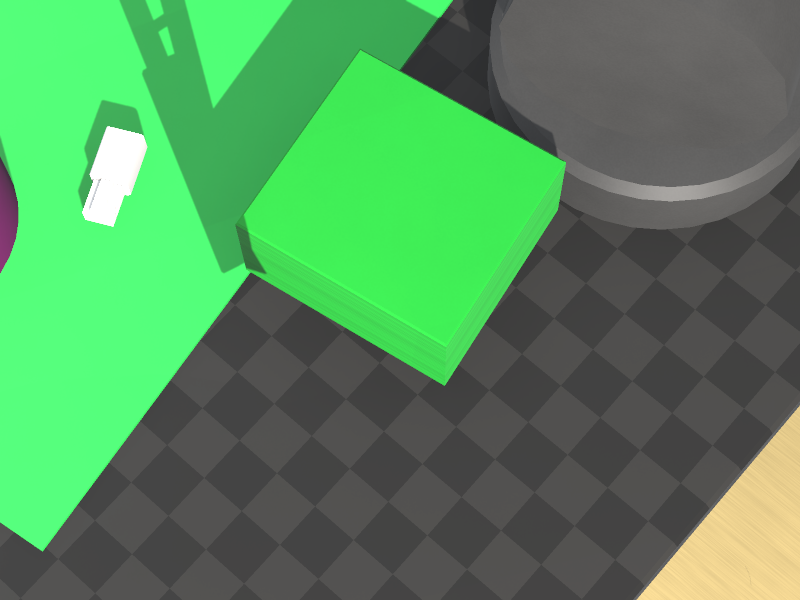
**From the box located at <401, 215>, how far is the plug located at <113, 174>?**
121 mm

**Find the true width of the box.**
97 mm

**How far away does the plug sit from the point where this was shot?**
700 mm

